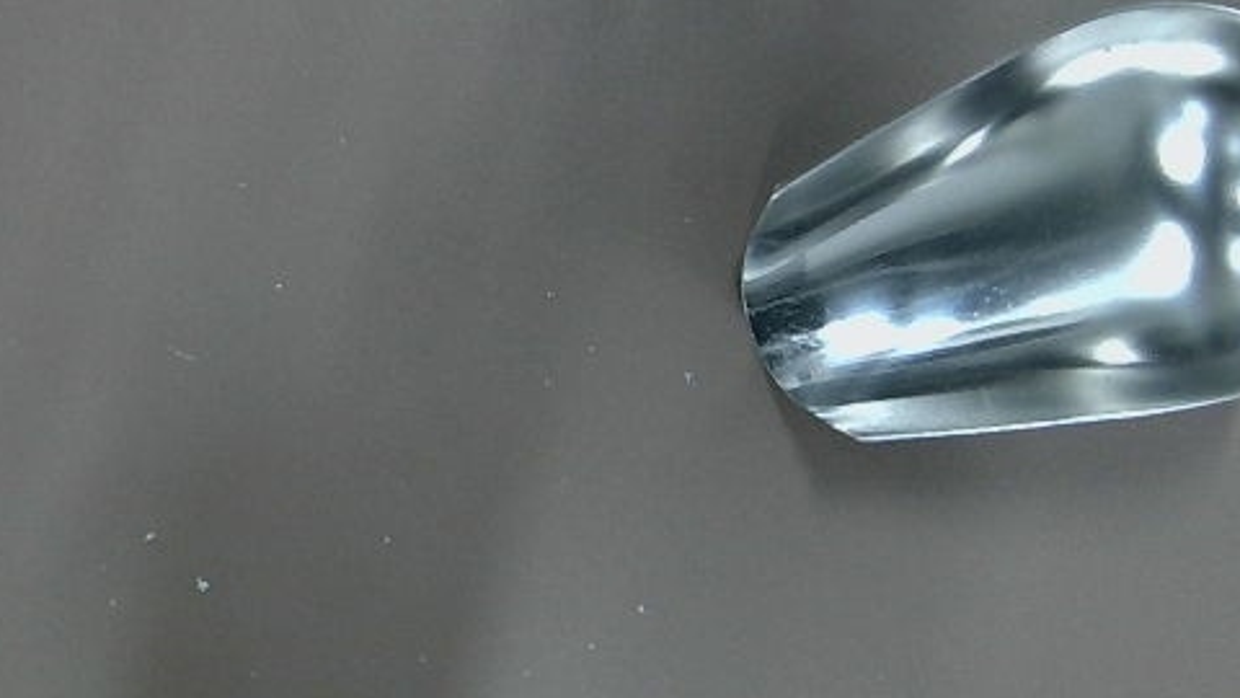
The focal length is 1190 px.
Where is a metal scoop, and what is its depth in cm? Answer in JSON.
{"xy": [1065, 241], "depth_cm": 30.4}
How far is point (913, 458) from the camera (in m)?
0.325
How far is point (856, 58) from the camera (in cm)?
33.7
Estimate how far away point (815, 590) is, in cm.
32.3
